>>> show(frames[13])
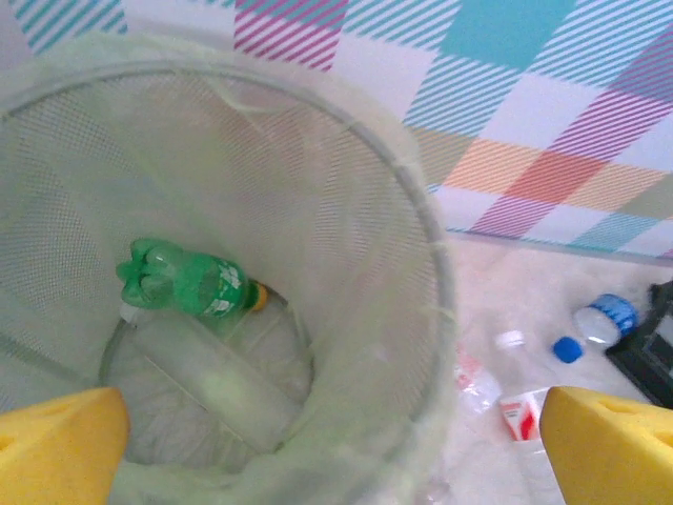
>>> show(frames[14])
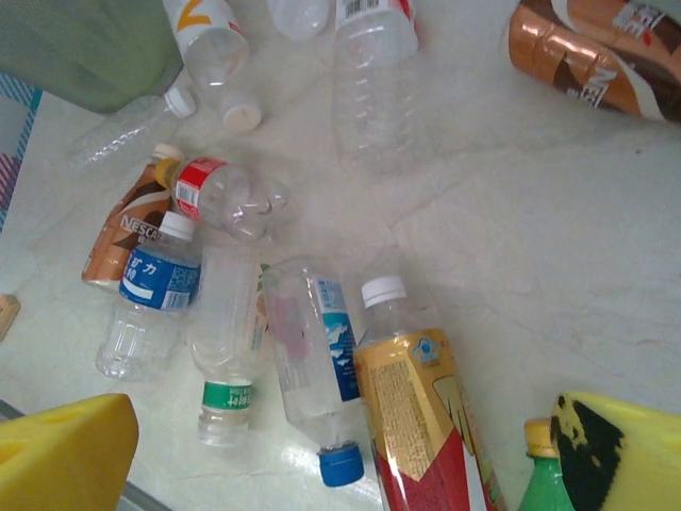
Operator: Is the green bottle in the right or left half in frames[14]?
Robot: Right
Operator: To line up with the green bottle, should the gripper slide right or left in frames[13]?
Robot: Left
